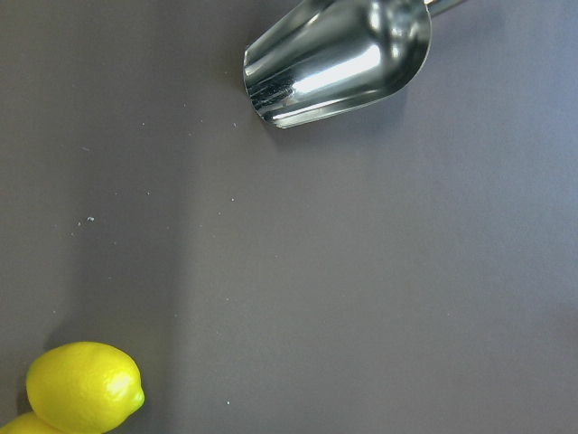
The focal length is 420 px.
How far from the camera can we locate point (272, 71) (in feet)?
1.087

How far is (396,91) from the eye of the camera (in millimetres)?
323

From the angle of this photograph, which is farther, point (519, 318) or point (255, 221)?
point (519, 318)

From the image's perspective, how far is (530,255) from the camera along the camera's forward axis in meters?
0.378

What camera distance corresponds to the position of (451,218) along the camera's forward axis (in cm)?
37.0

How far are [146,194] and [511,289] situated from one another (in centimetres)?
33.4

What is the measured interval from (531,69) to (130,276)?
15.35 inches

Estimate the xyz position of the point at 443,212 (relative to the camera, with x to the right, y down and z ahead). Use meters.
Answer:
(0.136, -0.003, 0.369)

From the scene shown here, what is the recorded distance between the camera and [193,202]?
1.163 feet

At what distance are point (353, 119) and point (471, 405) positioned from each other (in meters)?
0.284

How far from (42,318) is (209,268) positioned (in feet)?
0.483

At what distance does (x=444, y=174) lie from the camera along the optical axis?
0.366 meters

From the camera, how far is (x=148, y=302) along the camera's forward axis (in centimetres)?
36.0

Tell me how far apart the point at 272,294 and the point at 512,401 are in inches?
9.78

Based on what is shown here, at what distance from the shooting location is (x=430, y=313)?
1.235ft

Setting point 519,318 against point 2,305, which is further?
point 519,318

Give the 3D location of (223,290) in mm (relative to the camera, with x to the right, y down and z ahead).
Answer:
(-58, 65, 363)

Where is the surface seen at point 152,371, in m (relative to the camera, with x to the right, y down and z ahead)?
(-0.121, 0.136, 0.365)

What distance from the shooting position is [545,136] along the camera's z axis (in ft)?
1.208

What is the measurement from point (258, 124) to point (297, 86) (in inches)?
1.80
